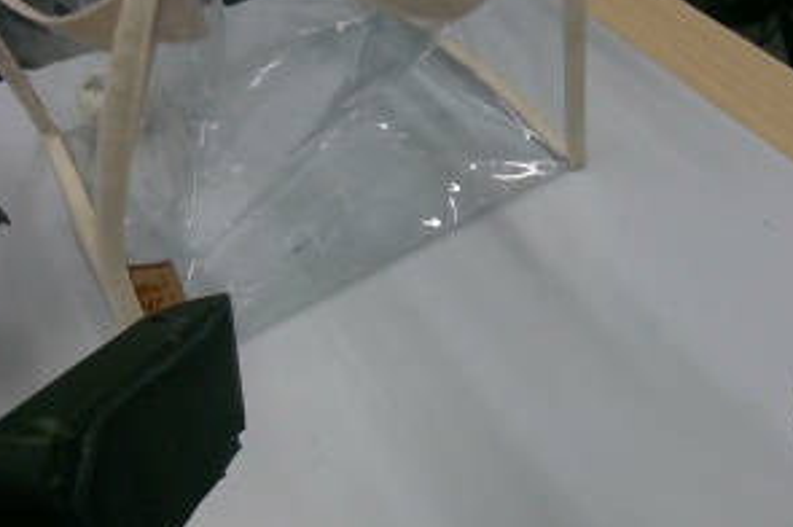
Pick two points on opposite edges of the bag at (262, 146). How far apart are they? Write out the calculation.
Real size ~ 31.8 cm
Edge pixels: (44, 146), (581, 146)
Size in pixels = 581 - 44 = 537 px
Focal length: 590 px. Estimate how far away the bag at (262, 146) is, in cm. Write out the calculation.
Depth = focal length * real size / size in pixels = 590 * 31.8 / 537 = 34.9 cm
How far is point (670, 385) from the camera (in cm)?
25.8
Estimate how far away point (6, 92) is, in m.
0.379
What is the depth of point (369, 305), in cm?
28.6
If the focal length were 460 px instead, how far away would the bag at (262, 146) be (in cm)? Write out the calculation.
Depth = focal length * real size / size in pixels = 460 * 31.8 / 537 = 27.2 cm
